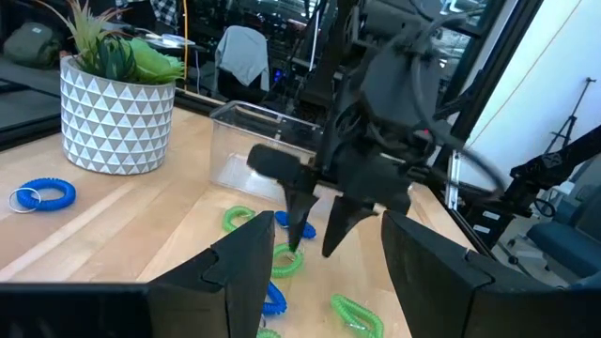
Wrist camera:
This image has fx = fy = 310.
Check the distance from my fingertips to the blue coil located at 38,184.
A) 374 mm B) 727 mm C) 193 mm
A
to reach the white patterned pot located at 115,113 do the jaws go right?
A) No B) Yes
A
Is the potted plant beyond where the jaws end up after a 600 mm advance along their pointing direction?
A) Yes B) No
B
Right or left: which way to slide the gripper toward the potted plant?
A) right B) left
B
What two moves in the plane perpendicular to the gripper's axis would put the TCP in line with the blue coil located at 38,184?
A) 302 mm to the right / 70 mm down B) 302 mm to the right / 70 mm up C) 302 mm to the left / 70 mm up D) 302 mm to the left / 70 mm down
D
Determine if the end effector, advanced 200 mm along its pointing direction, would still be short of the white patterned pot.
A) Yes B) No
A
